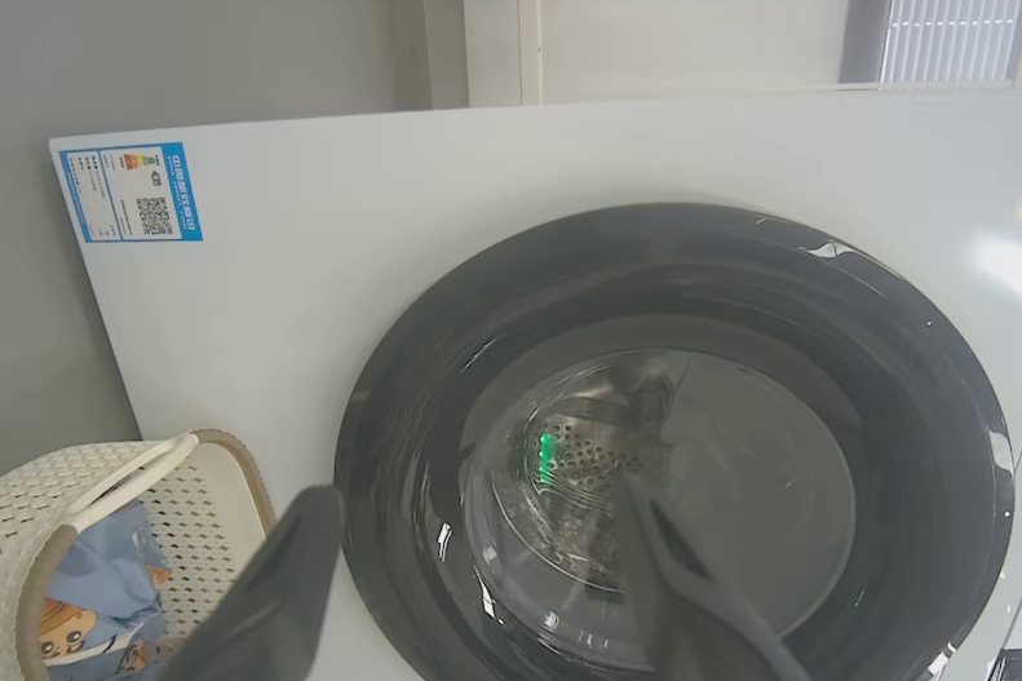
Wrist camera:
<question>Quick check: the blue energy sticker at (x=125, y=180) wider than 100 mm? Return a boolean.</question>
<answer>false</answer>
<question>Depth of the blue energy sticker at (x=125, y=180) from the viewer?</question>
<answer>446 mm</answer>
